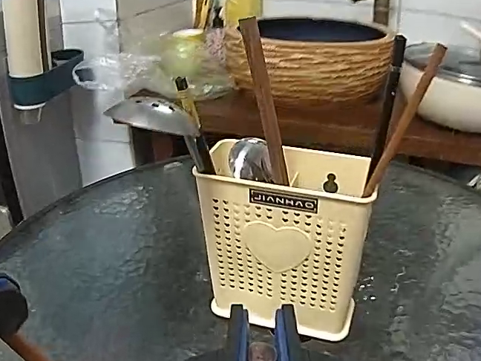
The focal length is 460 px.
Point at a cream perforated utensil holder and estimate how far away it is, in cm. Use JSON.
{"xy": [277, 244], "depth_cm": 37.2}
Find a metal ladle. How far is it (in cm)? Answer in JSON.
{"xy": [154, 114], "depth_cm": 28.2}
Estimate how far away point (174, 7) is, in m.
1.167
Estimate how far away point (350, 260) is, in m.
0.360
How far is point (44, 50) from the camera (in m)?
0.797
